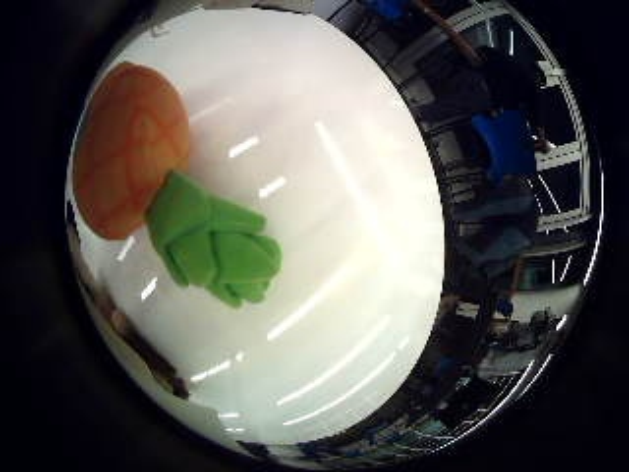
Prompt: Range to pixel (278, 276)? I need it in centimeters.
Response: Depth: 8.4 cm.

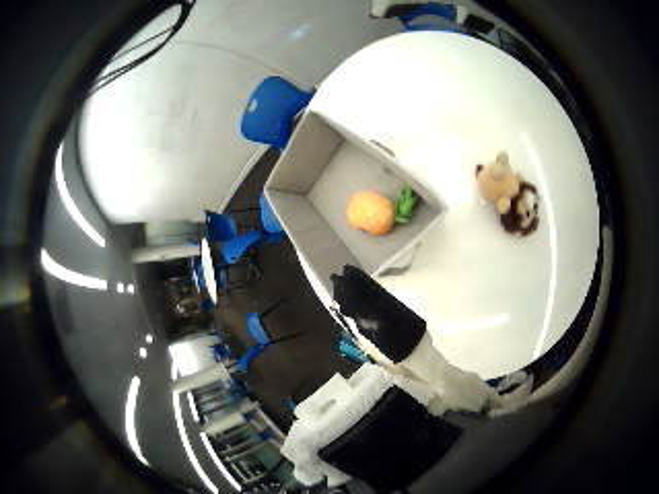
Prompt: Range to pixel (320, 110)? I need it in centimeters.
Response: Depth: 43.3 cm.

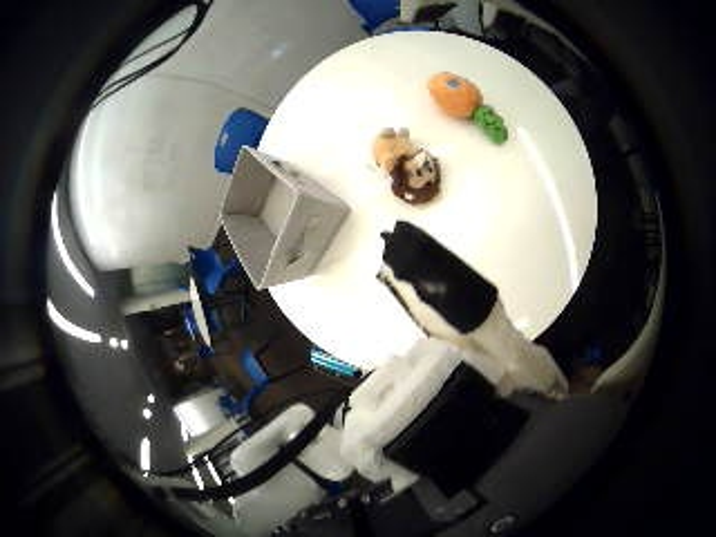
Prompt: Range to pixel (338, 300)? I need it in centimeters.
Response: Depth: 42.1 cm.

